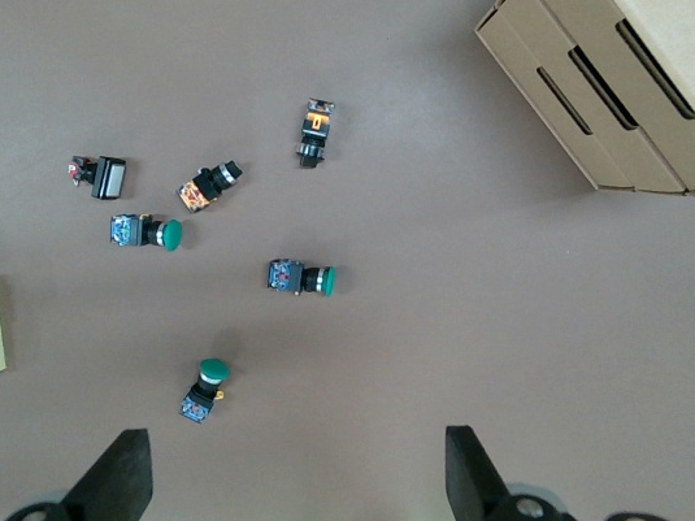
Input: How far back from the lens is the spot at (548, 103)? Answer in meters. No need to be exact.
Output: 0.55 m
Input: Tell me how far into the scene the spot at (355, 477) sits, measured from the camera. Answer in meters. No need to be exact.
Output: 0.68 m
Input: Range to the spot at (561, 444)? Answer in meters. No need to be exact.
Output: 0.67 m
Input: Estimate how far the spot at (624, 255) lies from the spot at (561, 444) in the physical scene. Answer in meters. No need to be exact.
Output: 0.26 m
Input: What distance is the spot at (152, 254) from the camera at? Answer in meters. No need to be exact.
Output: 0.63 m
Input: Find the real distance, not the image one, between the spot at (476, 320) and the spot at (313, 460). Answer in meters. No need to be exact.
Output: 0.29 m
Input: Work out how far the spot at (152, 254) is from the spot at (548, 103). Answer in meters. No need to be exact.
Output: 0.50 m
